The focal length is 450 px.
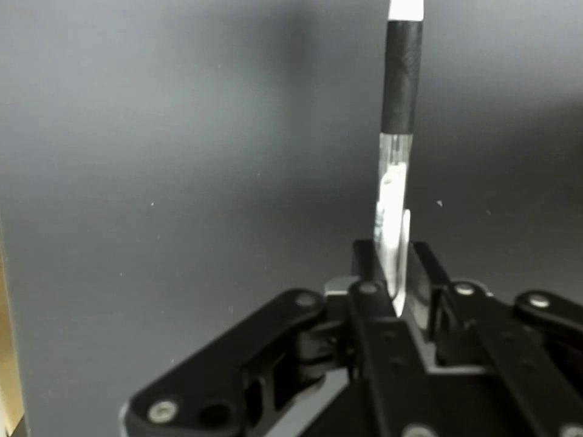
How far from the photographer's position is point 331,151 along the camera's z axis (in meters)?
0.22

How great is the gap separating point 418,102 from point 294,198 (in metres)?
0.08

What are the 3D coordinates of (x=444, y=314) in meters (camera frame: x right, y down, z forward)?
(0.043, 0.027, 0.123)

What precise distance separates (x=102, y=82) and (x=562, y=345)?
0.20 meters

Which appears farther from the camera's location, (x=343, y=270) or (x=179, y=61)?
(x=343, y=270)

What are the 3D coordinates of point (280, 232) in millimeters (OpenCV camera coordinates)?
(-6, 7, 235)

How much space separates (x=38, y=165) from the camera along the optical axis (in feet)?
0.70

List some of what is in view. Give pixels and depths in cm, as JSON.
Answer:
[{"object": "slim pen", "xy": [398, 149], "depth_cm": 14.9}]

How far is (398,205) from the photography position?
0.514 ft

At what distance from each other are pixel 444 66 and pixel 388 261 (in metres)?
0.10

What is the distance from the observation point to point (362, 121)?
21.2cm

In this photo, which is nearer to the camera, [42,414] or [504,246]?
[504,246]

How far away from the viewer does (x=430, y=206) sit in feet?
0.76

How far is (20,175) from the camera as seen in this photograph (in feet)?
0.71

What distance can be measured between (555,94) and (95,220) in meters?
0.23

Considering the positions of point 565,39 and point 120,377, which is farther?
point 120,377

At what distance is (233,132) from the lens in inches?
8.33

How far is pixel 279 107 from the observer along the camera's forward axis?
208 mm
